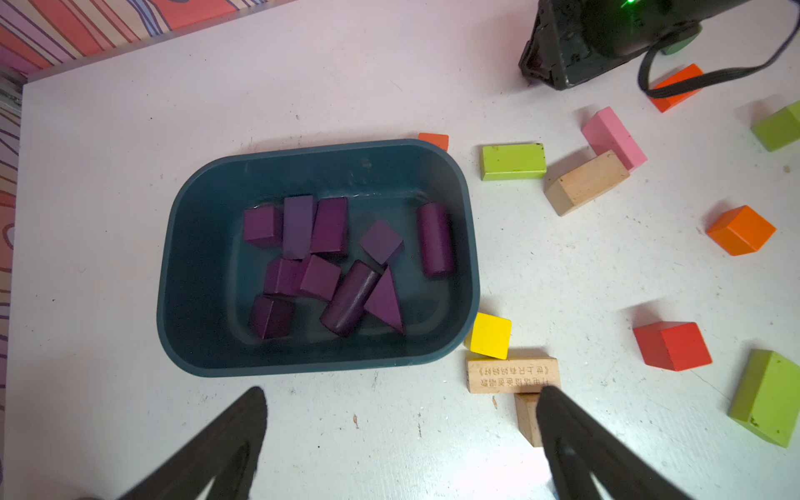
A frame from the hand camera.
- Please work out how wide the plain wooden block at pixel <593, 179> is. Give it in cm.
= 3.0
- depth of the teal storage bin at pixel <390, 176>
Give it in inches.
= 10.5
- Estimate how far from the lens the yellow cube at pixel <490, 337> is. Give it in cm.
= 22.5
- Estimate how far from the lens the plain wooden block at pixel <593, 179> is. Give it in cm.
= 25.1
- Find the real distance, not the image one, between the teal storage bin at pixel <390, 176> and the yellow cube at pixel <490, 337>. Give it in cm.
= 16.0
